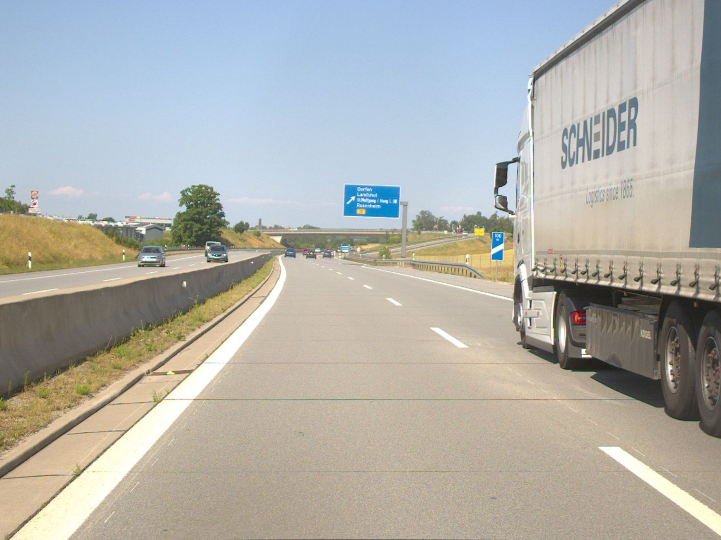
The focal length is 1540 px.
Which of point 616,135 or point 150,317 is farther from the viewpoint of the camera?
point 150,317

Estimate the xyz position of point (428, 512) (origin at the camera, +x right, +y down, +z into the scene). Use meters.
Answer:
(0.39, 1.39, 8.88)

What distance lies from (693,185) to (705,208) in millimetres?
347

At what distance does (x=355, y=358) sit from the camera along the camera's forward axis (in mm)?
21012

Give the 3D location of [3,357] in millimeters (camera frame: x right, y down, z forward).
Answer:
(-3405, 834, 14698)

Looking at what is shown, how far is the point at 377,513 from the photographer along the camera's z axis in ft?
29.2

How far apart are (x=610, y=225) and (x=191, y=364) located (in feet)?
20.6

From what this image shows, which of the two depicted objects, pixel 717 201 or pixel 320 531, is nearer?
pixel 320 531

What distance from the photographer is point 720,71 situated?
40.5 feet

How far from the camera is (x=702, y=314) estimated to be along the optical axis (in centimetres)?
1421

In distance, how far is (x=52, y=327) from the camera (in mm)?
17510

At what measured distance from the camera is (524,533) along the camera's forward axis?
829cm

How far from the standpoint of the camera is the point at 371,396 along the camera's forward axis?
15.9 m

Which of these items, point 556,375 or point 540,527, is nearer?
point 540,527

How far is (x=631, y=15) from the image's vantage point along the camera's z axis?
617 inches

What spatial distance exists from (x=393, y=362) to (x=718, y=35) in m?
8.90

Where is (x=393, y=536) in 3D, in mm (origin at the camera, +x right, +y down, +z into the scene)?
(176, 1409, 8229)

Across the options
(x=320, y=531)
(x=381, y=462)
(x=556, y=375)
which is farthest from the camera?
(x=556, y=375)

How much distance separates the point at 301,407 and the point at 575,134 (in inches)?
250

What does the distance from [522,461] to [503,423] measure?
2403 mm

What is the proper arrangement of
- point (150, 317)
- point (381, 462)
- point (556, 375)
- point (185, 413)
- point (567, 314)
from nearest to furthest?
point (381, 462), point (185, 413), point (556, 375), point (567, 314), point (150, 317)

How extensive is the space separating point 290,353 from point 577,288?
416 cm

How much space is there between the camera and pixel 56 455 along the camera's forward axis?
11.7m
